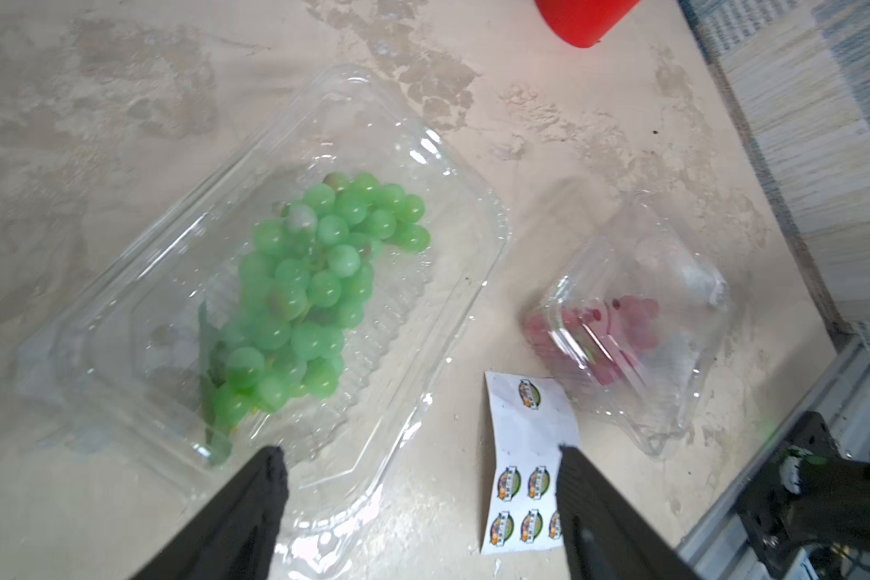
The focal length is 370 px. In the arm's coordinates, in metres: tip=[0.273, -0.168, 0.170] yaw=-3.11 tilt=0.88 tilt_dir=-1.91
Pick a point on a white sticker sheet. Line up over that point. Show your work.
White sticker sheet: at (527, 440)
Where the gripper would land: (324, 423)
Gap right in the picture ≈ 0.150 m
Gap up in the picture ≈ -0.016 m
Picture right, in the arm's axes = (cos(yaw), sin(yaw)) = (cos(-3.11), sin(-3.11)) = (-1.000, -0.032)
Picture up, in the arm's axes = (-sin(yaw), cos(yaw)) = (0.032, -1.000)
Move = gap right × picture right + gap up × picture up = 0.150 × (-1.000, -0.032) + (-0.016) × (0.032, -1.000) = (-0.151, 0.011) m
Goal = tip + move = (0.273, -0.168) + (-0.151, 0.011) = (0.122, -0.157) m
Distance to move = √((-0.151)² + 0.011²) = 0.151 m
Lined up before the move (within 0.02 m)? 0.151 ≥ 0.02, so no
